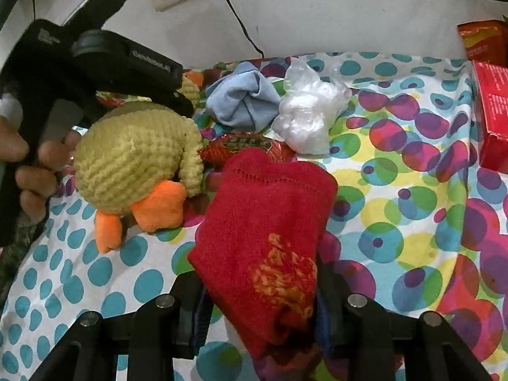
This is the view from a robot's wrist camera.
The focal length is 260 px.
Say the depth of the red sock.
approximately 3.5 inches
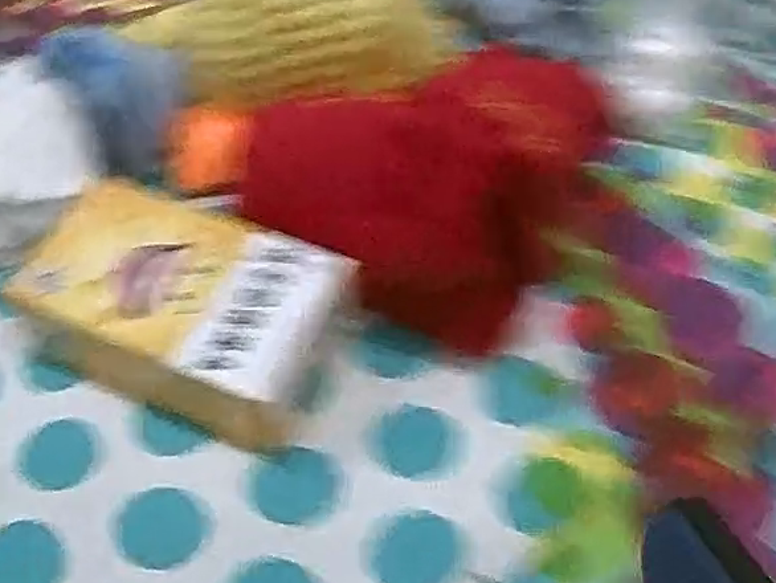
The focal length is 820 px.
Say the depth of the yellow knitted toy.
approximately 10.2 inches
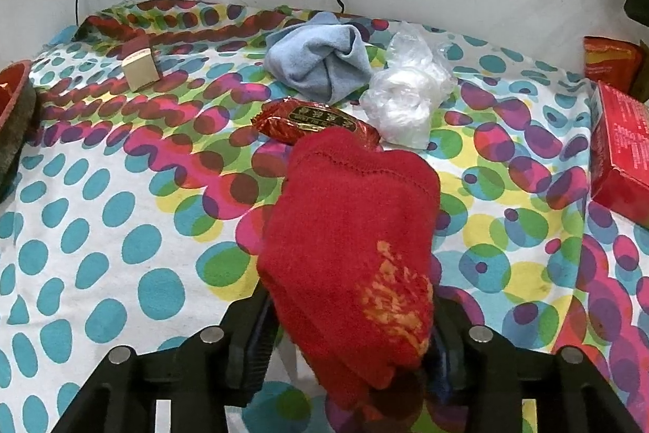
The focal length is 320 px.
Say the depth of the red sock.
approximately 3.6 inches
